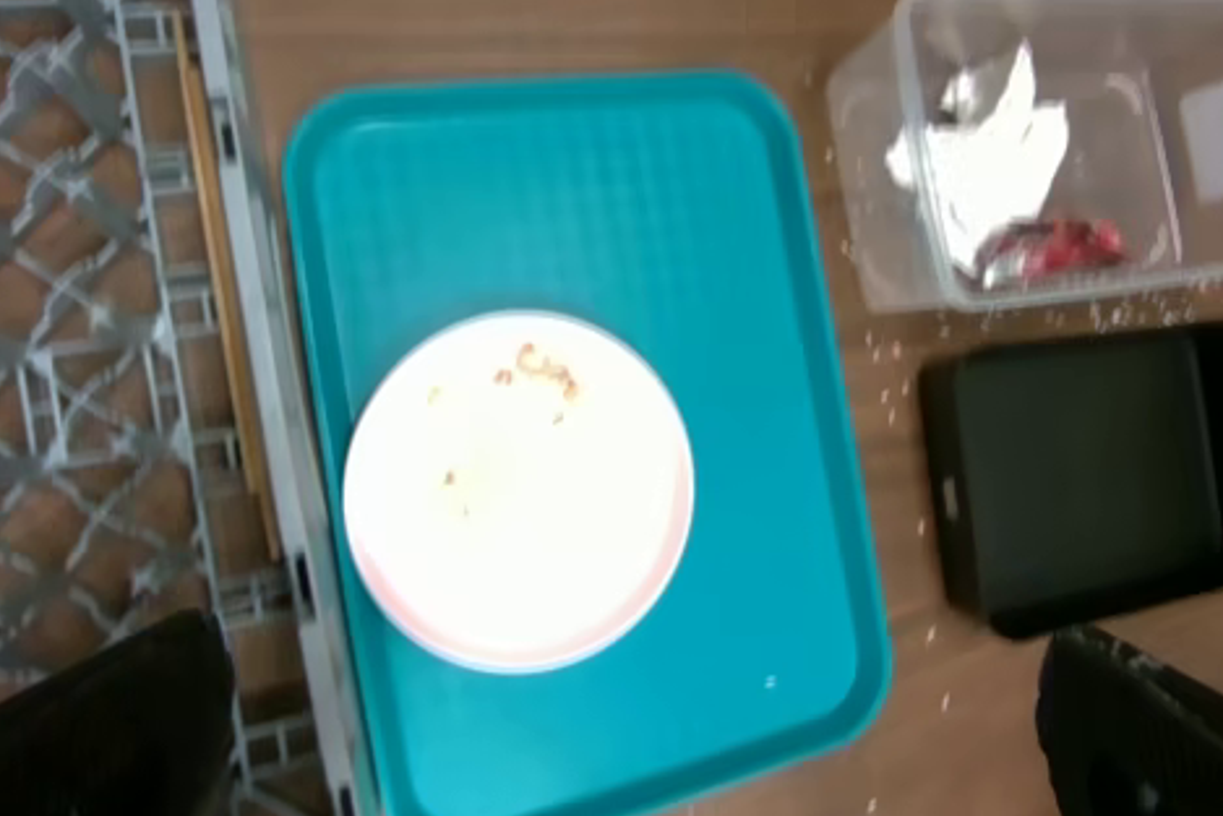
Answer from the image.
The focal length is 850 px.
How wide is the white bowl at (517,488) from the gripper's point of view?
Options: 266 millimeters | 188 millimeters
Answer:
188 millimeters
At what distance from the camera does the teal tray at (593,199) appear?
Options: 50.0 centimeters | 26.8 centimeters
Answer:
50.0 centimeters
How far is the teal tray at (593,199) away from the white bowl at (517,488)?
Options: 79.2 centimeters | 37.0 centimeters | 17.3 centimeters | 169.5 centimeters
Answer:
17.3 centimeters
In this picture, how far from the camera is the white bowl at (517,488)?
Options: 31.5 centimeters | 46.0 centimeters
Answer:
46.0 centimeters
